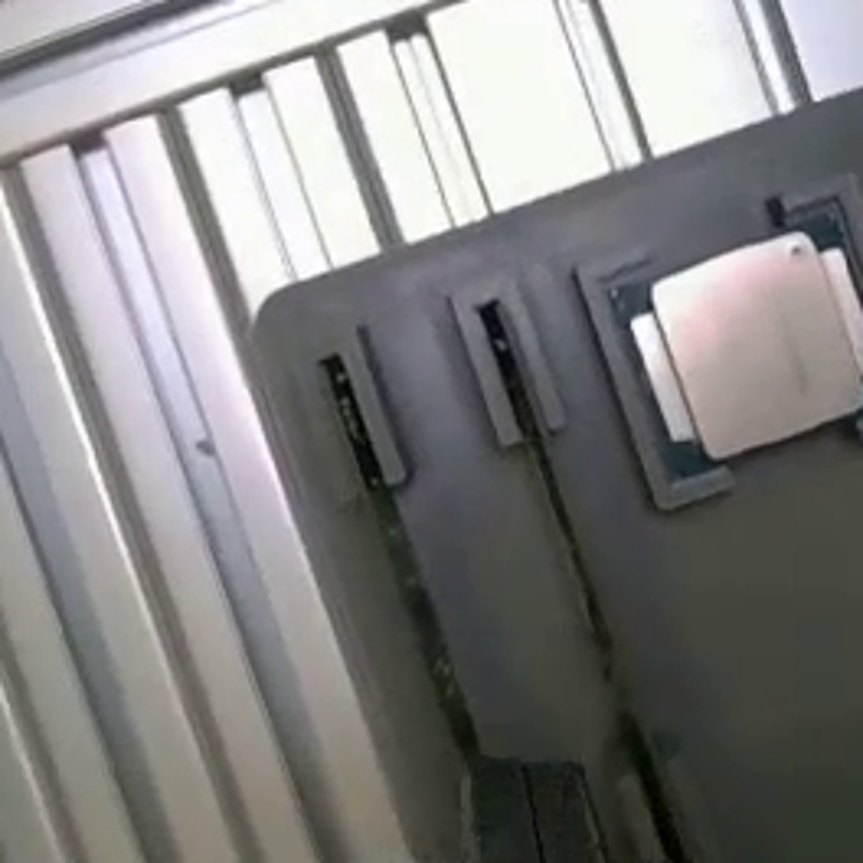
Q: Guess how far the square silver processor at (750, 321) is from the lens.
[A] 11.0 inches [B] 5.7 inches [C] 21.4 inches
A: A
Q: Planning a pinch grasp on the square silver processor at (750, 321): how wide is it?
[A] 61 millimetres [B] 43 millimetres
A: B
